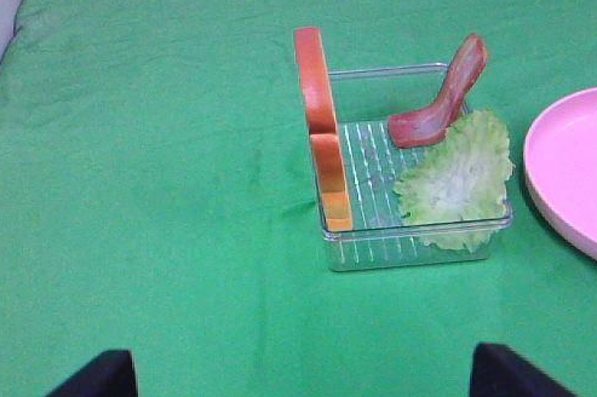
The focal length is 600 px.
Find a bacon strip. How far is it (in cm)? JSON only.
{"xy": [414, 127], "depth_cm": 54.2}
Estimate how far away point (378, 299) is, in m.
0.428
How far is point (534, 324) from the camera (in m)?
0.411
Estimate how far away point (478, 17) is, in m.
0.670
